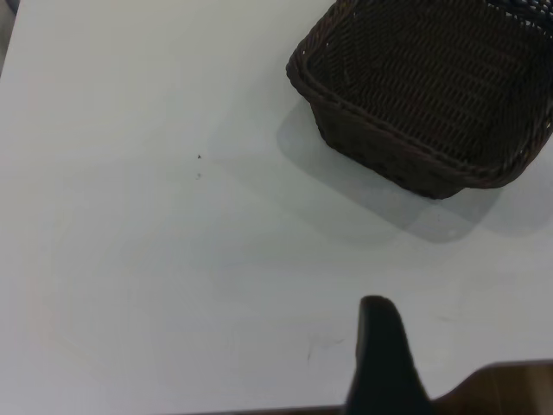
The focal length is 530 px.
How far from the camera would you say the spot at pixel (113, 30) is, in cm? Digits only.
58.1
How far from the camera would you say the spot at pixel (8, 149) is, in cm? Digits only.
51.3
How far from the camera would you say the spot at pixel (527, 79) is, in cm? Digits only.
50.9
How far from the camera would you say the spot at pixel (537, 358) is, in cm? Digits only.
12.4
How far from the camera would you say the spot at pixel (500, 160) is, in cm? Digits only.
39.7
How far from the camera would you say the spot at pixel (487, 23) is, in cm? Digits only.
53.0
